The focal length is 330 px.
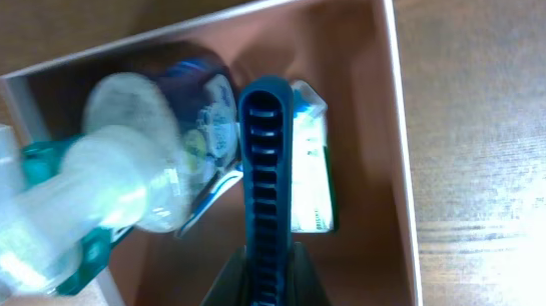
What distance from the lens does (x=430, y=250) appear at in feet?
0.815

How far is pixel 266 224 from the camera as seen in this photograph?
0.078m

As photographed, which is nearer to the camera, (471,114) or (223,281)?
(223,281)

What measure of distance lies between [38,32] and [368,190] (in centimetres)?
28.9

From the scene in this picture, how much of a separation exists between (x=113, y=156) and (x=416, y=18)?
183 millimetres

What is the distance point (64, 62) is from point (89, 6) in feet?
0.350

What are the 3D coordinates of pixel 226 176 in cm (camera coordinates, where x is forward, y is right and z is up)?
(22.3, -3.2, -1.6)

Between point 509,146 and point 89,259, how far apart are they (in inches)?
9.96

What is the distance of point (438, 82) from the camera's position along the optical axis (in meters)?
0.204

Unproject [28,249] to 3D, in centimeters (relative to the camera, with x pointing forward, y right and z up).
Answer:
(9.3, -7.2, -2.9)

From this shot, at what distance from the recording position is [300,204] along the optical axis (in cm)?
22.6

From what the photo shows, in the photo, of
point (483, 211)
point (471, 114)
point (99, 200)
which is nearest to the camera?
point (99, 200)

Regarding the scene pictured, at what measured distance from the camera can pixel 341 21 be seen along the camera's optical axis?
20.1 cm

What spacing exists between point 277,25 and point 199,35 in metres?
0.055

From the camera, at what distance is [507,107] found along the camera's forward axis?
0.662 feet

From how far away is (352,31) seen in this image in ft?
0.664

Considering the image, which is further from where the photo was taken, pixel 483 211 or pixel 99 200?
pixel 483 211

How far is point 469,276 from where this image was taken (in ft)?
0.819

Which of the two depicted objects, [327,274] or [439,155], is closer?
[439,155]

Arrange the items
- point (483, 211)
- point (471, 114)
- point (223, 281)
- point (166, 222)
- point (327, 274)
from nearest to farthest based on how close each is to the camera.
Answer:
1. point (223, 281)
2. point (166, 222)
3. point (471, 114)
4. point (483, 211)
5. point (327, 274)

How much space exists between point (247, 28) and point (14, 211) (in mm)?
171

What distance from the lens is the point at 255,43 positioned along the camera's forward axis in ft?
0.711

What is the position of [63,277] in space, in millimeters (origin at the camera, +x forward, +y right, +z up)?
(103, -68, -41)
